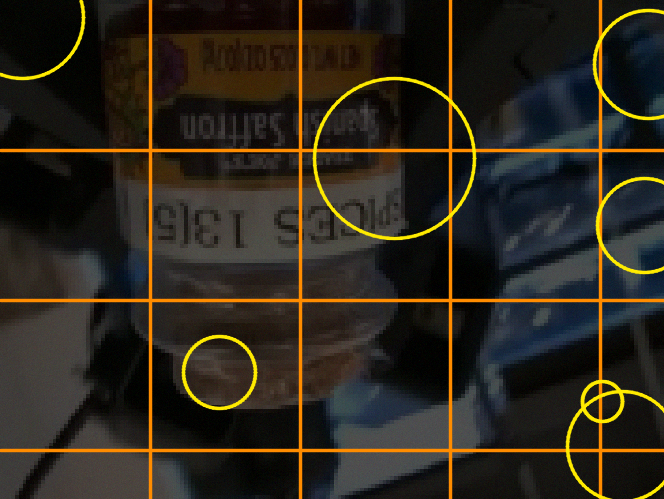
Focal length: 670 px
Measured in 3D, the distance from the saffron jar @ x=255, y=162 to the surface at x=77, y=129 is 0.03 m.
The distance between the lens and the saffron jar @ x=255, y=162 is 0.08 m.
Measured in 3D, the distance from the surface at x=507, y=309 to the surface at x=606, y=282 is 0.50 m.
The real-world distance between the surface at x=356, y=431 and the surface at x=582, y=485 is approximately 1.18 m.
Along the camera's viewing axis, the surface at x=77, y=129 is 0.09 m out.
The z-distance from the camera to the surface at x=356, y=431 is 3.48 m.
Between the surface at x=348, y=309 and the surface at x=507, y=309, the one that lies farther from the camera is the surface at x=507, y=309.
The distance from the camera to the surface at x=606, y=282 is 3.33 m.
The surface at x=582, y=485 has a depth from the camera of 3.41 m.
